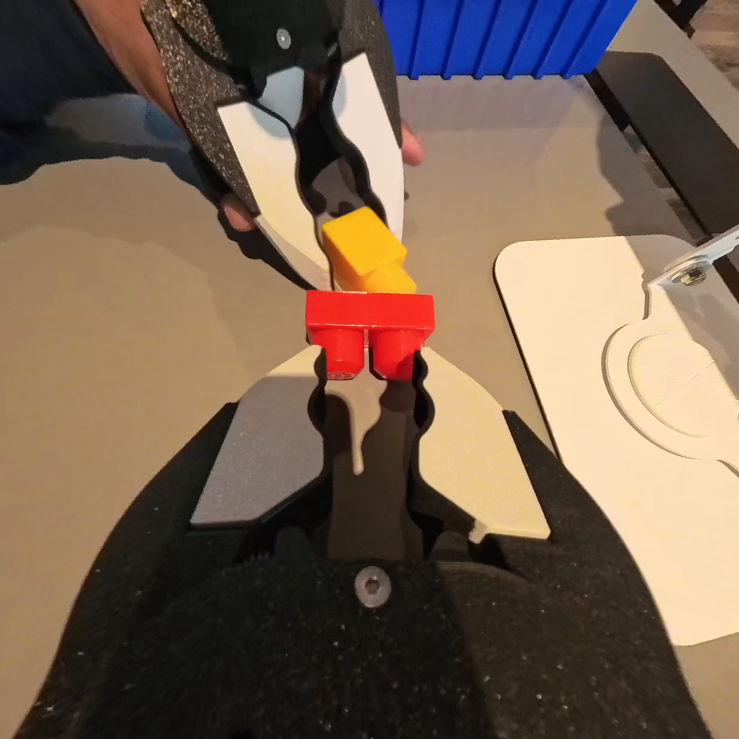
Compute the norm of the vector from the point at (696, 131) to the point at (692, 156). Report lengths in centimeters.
4.3 centimeters

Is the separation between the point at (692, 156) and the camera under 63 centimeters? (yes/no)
Yes

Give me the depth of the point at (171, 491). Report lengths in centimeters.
6.7 centimeters

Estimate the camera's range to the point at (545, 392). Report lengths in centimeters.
17.6 centimeters

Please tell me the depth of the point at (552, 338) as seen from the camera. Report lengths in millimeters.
190 millimeters

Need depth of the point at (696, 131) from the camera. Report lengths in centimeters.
29.6 centimeters

